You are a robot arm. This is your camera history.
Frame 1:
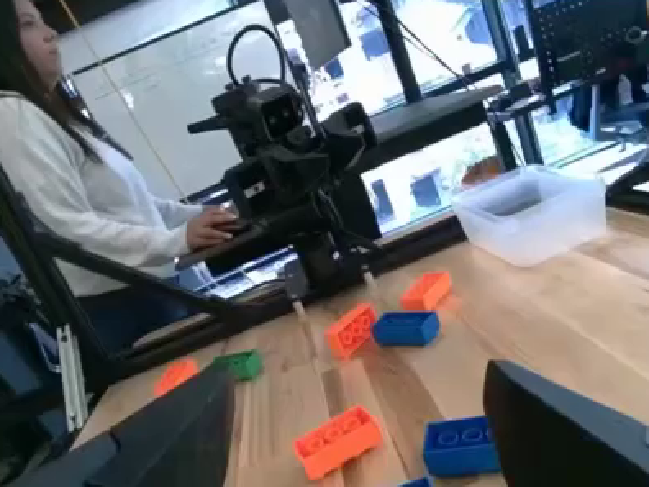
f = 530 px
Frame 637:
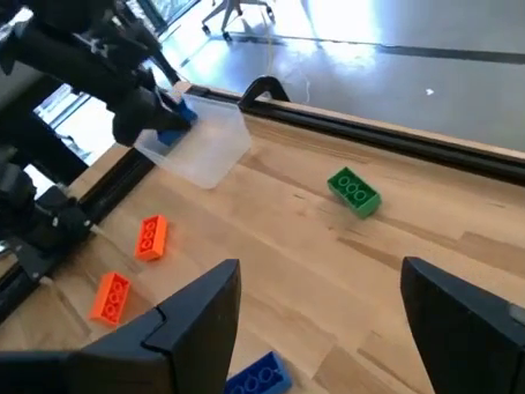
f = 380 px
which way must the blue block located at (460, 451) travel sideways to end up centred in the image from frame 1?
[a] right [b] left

b

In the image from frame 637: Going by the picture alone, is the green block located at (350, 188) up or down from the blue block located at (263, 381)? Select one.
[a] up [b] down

a

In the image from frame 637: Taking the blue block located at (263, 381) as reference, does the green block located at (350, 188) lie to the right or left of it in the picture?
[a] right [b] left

a

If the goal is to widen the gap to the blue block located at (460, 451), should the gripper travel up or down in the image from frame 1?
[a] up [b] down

a

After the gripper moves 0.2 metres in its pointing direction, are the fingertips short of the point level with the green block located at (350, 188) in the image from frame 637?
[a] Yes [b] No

a

